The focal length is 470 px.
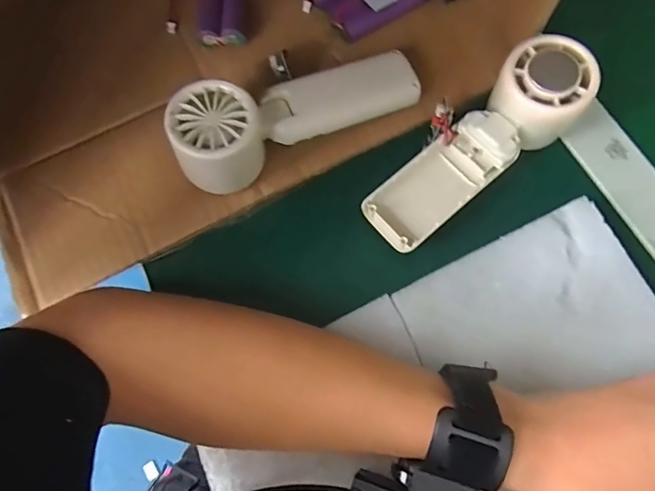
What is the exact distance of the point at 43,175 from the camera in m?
0.33

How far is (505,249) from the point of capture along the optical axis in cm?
29.6

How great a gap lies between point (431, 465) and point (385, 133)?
21.1 cm

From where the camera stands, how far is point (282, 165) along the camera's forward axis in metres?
0.32

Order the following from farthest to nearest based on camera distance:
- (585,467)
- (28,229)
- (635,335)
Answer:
1. (28,229)
2. (635,335)
3. (585,467)

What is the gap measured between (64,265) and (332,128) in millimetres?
200

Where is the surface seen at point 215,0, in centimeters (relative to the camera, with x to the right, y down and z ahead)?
(-8.6, -18.9, 34.6)

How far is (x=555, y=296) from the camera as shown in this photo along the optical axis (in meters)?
0.29

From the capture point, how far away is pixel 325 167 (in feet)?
1.07

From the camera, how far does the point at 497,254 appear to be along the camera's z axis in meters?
0.30

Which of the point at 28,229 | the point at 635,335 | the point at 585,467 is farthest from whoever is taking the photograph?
the point at 28,229

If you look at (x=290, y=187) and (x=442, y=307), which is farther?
(x=290, y=187)

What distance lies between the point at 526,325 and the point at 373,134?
159 mm

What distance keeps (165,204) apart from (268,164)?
7.6cm

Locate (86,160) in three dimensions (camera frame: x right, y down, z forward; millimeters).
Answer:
(-173, -62, 329)

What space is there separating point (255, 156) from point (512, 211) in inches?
7.04

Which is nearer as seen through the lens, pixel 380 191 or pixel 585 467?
pixel 585 467

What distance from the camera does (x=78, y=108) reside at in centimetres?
43.1

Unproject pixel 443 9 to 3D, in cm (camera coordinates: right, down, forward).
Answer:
(8.9, -18.3, 35.0)

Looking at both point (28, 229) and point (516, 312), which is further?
point (28, 229)

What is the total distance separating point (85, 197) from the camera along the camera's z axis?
32.0 cm

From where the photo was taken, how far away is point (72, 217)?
0.32m

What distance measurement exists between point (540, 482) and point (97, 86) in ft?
1.50
